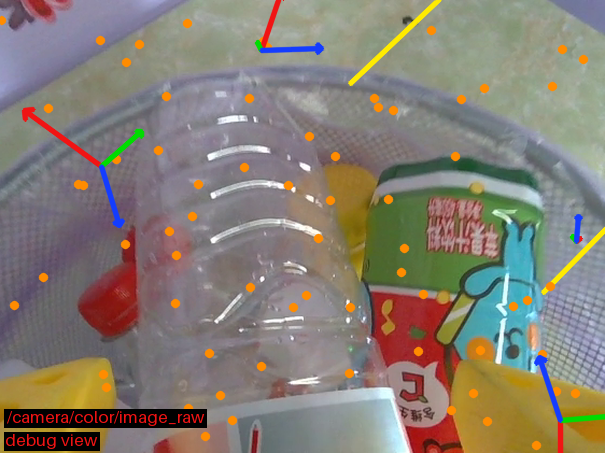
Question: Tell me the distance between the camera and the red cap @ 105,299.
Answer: 168 millimeters

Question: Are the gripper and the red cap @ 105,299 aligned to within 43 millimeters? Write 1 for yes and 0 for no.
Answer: 0

